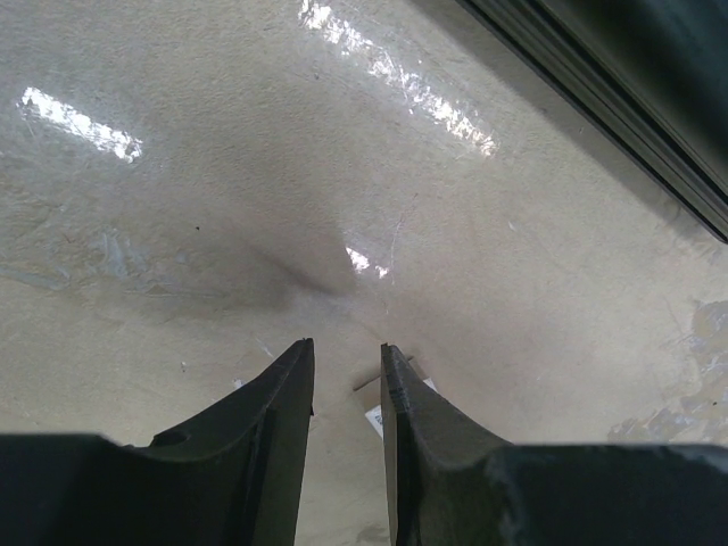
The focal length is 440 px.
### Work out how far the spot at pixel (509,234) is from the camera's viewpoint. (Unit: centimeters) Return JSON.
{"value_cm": 17.4}

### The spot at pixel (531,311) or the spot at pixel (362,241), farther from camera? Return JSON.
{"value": "spot at pixel (531,311)"}

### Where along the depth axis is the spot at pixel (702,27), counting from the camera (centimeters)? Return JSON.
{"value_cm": 8.8}

